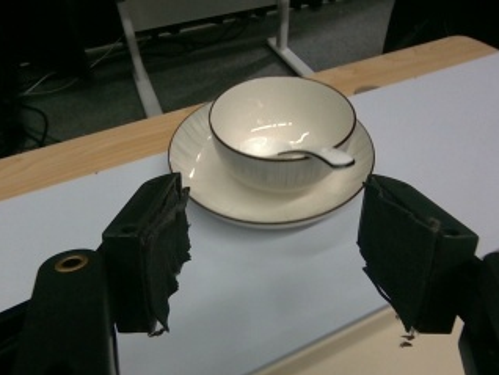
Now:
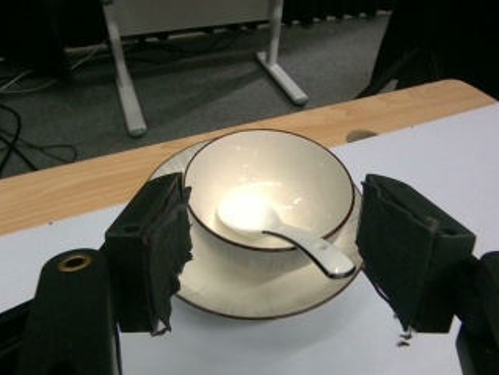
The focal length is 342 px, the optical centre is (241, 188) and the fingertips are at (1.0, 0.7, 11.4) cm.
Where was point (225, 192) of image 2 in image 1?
[243, 133]
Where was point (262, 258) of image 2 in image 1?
[279, 170]
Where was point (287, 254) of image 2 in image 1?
[300, 164]
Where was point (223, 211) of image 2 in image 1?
[243, 148]
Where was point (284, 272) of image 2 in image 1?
[299, 186]
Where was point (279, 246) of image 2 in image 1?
[293, 157]
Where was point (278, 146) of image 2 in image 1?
[288, 90]
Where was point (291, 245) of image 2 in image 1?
[303, 155]
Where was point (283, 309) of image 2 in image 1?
[300, 216]
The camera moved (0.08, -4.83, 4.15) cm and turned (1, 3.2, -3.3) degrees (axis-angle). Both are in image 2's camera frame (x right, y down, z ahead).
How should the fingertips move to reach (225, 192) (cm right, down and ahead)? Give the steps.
Same point in image 1: (243, 133)
Lens distortion: small
Corrected for the turn = (243, 133) rotated by (-1, -3.2, 3.3) degrees = (227, 139)
Disparity in y = 139 - 192 = -53 px
Pixels from centre = 139 - 188 = -49 px
Depth = (focal length * move down - pixels from centre * move ahead) / disparity = (342 * (-4.83) - (-49) * 4.15) / (-53) = (-1651.86 - (-203.35)) / (-53) = -1448.51 / (-53) = 27.3 cm
Right of the camera = (x - centre x) * depth / focal length = (225 - 241) * 27.3 / 342 = -1.3 cm
Down from the camera = (y - centre y) * depth / focal length = (192 - 188) * 27.3 / 342 = 0.3 cm
From the fingertips = (right, down, depth) - fingertips = (-1.3, 0.3, 27.3) - (1.0, 0.7, 11.4) = (-2.3, -0.4, 15.9) cm
Is that point where the fingertips would close? no
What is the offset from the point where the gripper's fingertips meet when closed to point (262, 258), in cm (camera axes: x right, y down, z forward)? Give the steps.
Same point in image 1: (279, 170)
Lens distortion: small
Corrected for the turn = (279, 170) rotated by (-1, -3.2, 3.3) degrees = (261, 178)
Disparity in y = 178 - 258 = -80 px
Pixels from centre = 178 - 188 = -10 px
Depth = (focal length * move down - pixels from centre * move ahead) / disparity = (342 * (-4.83) - (-10) * 4.15) / (-80) = (-1651.86 - (-41.5)) / (-80) = -1610.36 / (-80) = 20.1 cm
Right of the camera = (x - centre x) * depth / focal length = (262 - 241) * 20.1 / 342 = 1.2 cm
Down from the camera = (y - centre y) * depth / focal length = (258 - 188) * 20.1 / 342 = 4.1 cm
From the fingertips = (right, down, depth) - fingertips = (1.2, 4.1, 20.1) - (1.0, 0.7, 11.4) = (0.2, 3.4, 8.7) cm
Is that point where the fingertips would close? no
